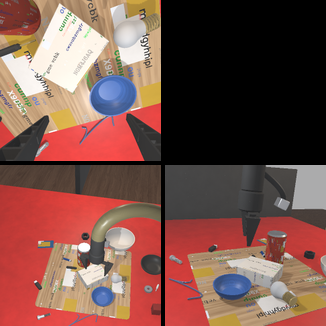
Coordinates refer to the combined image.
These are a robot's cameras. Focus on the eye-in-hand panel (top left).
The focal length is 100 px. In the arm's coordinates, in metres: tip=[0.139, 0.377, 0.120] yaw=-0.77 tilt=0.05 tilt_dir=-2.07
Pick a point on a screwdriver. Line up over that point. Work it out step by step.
Screwdriver: pixel (11, 49)
Where the gripper would land: (85, 75)
Error right in the image ≈ -0.142 m
Error up in the image ≈ 0.063 m
Image right, in the arm's axes = (cos(yaw), sin(yaw)) = (cos(-0.77), sin(-0.77)) = (0.718, -0.696)
Image up, in the arm's axes = (-sin(yaw), cos(yaw)) = (0.696, 0.718)
Move = error right × image right + error up × image up = -0.142 × (0.718, -0.696) + 0.063 × (0.696, 0.718) = (-0.058, 0.144) m
Target = tip + move = (0.139, 0.377) + (-0.058, 0.144) = (0.081, 0.521) m
Distance to move = √((-0.058)² + 0.144²) = 0.155 m
Already lined up (within 0.02 m)? 0.155 ≥ 0.02, so no
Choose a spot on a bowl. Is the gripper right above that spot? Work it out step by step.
Bowl: pixel (112, 95)
Where the gripper would land: (85, 75)
Error right in the image ≈ 0.065 m
Error up in the image ≈ -0.051 m
Image right, in the arm's axes = (cos(yaw), sin(yaw)) = (cos(-0.77), sin(-0.77)) = (0.718, -0.696)
Image up, in the arm's axes = (-sin(yaw), cos(yaw)) = (0.696, 0.718)
Move = error right × image right + error up × image up = 0.065 × (0.718, -0.696) + (-0.051) × (0.696, 0.718) = (0.011, -0.082) m
Target = tip + move = (0.139, 0.377) + (0.011, -0.082) = (0.150, 0.295) m
Distance to move = √(0.011² + (-0.082)²) = 0.083 m
Lined up (within 0.02 m)? 0.083 ≥ 0.02, so no
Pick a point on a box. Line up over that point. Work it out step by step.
Box: pixel (67, 49)
Where the gripper would land: (85, 75)
Error right in the image ≈ -0.030 m
Error up in the image ≈ 0.063 m
Image right, in the arm's axes = (cos(yaw), sin(yaw)) = (cos(-0.77), sin(-0.77)) = (0.718, -0.696)
Image up, in the arm's axes = (-sin(yaw), cos(yaw)) = (0.696, 0.718)
Move = error right × image right + error up × image up = -0.030 × (0.718, -0.696) + 0.063 × (0.696, 0.718) = (0.022, 0.066) m
Target = tip + move = (0.139, 0.377) + (0.022, 0.066) = (0.161, 0.443) m
Distance to move = √(0.022² + 0.066²) = 0.070 m
Already lined up (within 0.02 m)? 0.070 ≥ 0.02, so no
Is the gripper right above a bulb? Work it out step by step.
Bulb: pixel (135, 30)
Where the gripper would land: (85, 75)
Error right in the image ≈ 0.080 m
Error up in the image ≈ 0.090 m
Image right, in the arm's axes = (cos(yaw), sin(yaw)) = (cos(-0.77), sin(-0.77)) = (0.718, -0.696)
Image up, in the arm's axes = (-sin(yaw), cos(yaw)) = (0.696, 0.718)
Move = error right × image right + error up × image up = 0.080 × (0.718, -0.696) + 0.090 × (0.696, 0.718) = (0.120, 0.009) m
Target = tip + move = (0.139, 0.377) + (0.120, 0.009) = (0.259, 0.386) m
Distance to move = √(0.120² + 0.009²) = 0.120 m
Lined up (within 0.02 m)? 0.120 ≥ 0.02, so no
